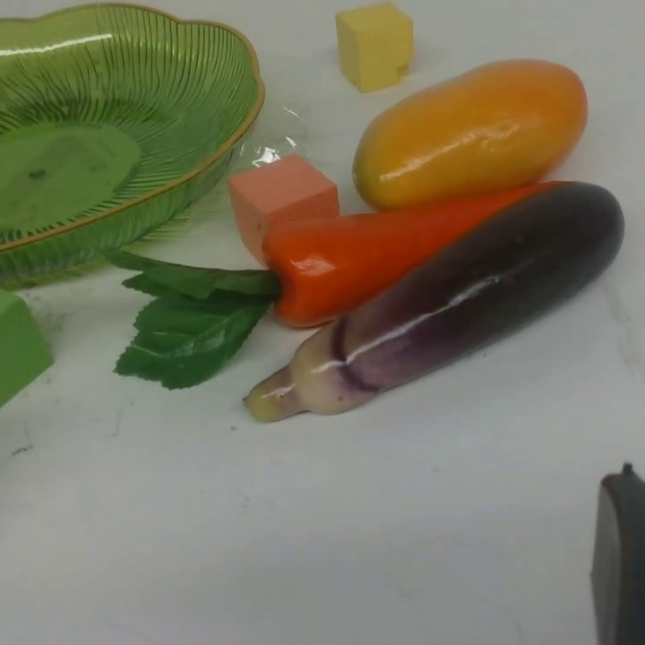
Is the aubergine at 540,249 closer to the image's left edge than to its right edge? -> No.
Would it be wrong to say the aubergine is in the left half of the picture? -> Yes.
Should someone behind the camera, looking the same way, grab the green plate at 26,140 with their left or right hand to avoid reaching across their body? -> Left.
